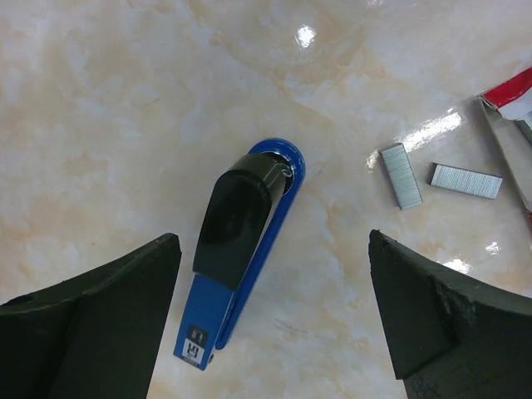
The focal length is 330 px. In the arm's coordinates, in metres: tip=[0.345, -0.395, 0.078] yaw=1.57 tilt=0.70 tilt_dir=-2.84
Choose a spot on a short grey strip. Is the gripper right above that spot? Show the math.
Short grey strip: at (394, 157)
Where the gripper would land: (296, 212)
Offset right in the picture ~ 0.056 m
Offset up in the picture ~ 0.035 m
Picture right, in the arm's axes = (cos(yaw), sin(yaw)) = (cos(1.57), sin(1.57)) = (0.001, 1.000)
Picture up, in the arm's axes = (-sin(yaw), cos(yaw)) = (-1.000, 0.001)
Move = offset right * picture right + offset up * picture up = 0.056 * (0.001, 1.000) + 0.035 * (-1.000, 0.001) = (-0.035, 0.056) m
Goal = tip + move = (0.345, -0.395) + (-0.035, 0.056) = (0.310, -0.339) m
Distance to move = sqrt((-0.035)**2 + 0.056**2) = 0.066 m
Lined up (within 0.02 m)? 0.066 >= 0.02, so no
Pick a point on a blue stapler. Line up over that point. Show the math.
Blue stapler: at (252, 199)
Where the gripper would land: (296, 212)
Offset right in the picture ~ -0.006 m
Offset up in the picture ~ 0.022 m
Picture right, in the arm's axes = (cos(yaw), sin(yaw)) = (cos(1.57), sin(1.57)) = (0.001, 1.000)
Picture up, in the arm's axes = (-sin(yaw), cos(yaw)) = (-1.000, 0.001)
Move = offset right * picture right + offset up * picture up = -0.006 * (0.001, 1.000) + 0.022 * (-1.000, 0.001) = (-0.022, -0.006) m
Goal = tip + move = (0.345, -0.395) + (-0.022, -0.006) = (0.323, -0.401) m
Distance to move = sqrt((-0.022)**2 + (-0.006)**2) = 0.023 m
Lined up to begin with (within 0.02 m)? 0.023 >= 0.02, so no
